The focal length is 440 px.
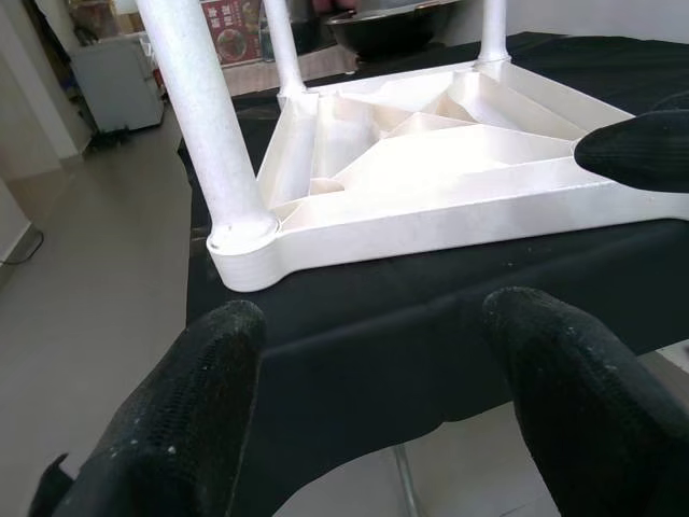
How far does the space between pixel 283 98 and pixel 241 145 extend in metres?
0.430

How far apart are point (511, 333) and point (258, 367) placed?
0.181 feet

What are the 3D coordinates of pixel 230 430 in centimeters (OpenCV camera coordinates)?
(-2.0, 2.9, 7.6)

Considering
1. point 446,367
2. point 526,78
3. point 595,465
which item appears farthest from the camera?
point 526,78

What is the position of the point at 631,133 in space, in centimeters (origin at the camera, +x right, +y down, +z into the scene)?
(9.6, -4.4, 14.8)

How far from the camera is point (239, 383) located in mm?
83

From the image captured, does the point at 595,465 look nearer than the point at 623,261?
Yes

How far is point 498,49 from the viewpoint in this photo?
62.5 cm

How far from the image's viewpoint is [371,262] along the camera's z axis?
0.336 m

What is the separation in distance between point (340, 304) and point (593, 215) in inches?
7.67

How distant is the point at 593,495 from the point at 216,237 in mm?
283

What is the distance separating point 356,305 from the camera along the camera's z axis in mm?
301

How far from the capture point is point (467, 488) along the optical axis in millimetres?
873

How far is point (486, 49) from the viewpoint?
0.637 meters

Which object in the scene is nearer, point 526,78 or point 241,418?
point 241,418

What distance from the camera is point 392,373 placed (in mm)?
285

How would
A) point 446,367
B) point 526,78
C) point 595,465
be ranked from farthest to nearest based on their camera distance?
point 526,78
point 446,367
point 595,465

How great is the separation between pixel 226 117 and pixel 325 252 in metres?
0.117

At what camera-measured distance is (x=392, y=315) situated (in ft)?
0.947

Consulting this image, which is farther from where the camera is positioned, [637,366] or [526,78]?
[526,78]

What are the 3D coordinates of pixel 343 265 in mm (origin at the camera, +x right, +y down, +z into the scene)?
(-4, 4, 339)

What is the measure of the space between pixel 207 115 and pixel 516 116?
371 mm

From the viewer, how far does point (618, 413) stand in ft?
0.203
